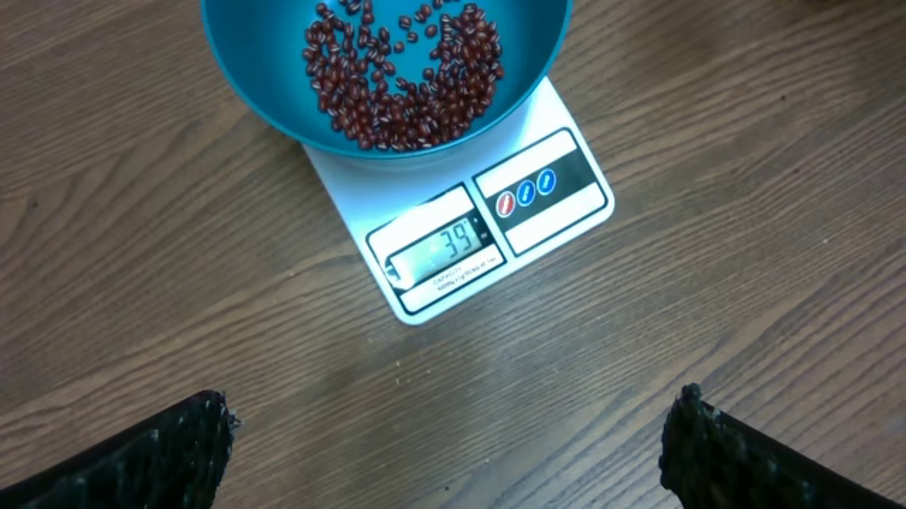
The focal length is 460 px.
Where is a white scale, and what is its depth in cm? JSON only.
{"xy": [457, 212], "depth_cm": 27.6}
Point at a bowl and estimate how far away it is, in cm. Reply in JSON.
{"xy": [252, 27], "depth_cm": 23.1}
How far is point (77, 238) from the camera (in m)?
0.293
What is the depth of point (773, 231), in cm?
29.6
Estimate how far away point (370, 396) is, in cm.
28.2
